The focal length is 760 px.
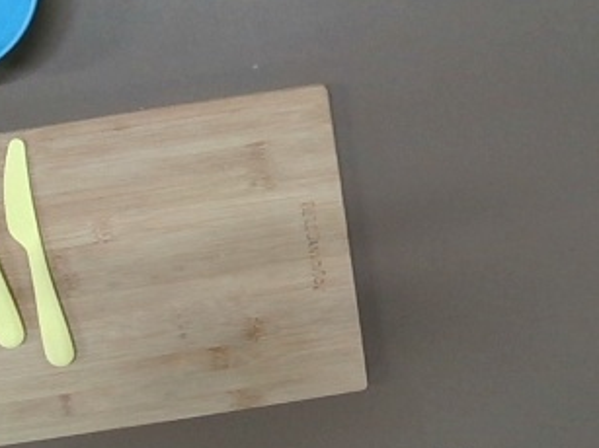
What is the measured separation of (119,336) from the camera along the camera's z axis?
57.0 centimetres

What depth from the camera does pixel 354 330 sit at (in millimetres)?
584

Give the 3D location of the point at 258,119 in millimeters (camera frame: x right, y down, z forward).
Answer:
(-30, -76, 545)

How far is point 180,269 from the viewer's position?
0.563m

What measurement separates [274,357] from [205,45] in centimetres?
24.0

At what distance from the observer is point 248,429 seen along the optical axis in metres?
0.607

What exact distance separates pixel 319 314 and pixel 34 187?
0.231 m

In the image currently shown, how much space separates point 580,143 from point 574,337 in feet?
0.510

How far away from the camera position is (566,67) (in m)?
0.569

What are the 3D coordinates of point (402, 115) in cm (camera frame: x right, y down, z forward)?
(7.7, -8.1, 56.6)

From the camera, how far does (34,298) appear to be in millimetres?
556

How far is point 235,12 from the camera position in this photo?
1.771ft

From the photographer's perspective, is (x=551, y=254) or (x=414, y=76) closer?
(x=414, y=76)

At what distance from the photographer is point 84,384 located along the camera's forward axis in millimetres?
576

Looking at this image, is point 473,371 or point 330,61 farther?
point 473,371

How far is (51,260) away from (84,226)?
0.117 feet

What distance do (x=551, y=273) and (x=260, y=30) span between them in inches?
11.54

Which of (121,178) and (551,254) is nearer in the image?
(121,178)

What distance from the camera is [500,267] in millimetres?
597

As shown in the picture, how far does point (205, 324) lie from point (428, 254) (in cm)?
17.8

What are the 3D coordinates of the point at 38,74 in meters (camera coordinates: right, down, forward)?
(-0.191, -0.109, 0.537)
